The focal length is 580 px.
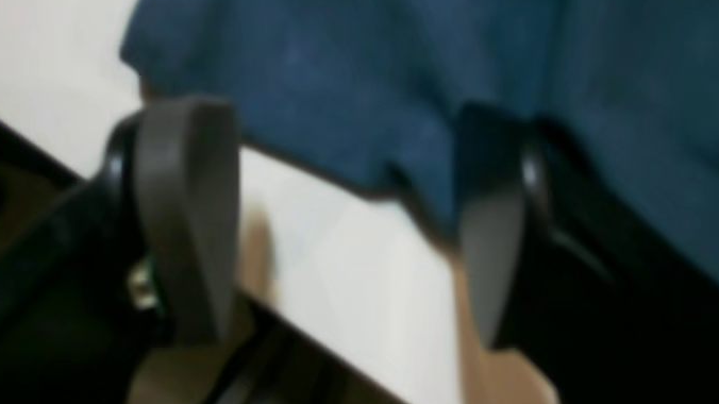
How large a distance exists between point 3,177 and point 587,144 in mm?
1064

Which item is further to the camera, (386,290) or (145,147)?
(386,290)

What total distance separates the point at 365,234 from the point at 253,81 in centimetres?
4.8

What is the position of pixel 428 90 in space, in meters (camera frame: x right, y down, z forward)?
(0.016, -0.027, 0.141)

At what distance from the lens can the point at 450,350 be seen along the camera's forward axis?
152 mm

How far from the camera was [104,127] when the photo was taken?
0.15 meters

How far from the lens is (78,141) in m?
0.15

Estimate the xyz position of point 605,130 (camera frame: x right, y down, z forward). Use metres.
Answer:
(0.058, -0.017, 0.138)

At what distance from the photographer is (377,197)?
0.15 meters

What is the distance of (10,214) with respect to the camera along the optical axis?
98.0 centimetres

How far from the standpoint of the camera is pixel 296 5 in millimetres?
142

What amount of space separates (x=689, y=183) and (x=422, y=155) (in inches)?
2.50

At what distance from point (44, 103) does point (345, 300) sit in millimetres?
95

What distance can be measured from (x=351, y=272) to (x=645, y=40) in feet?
0.30

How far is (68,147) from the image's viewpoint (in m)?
0.15

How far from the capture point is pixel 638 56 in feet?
0.45

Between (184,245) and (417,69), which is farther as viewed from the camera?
(417,69)

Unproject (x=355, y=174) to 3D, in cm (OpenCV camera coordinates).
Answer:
(-0.1, -0.7, 14.5)

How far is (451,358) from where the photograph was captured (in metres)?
0.15

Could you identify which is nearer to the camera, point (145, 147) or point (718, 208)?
point (145, 147)

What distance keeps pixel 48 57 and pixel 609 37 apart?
140 mm
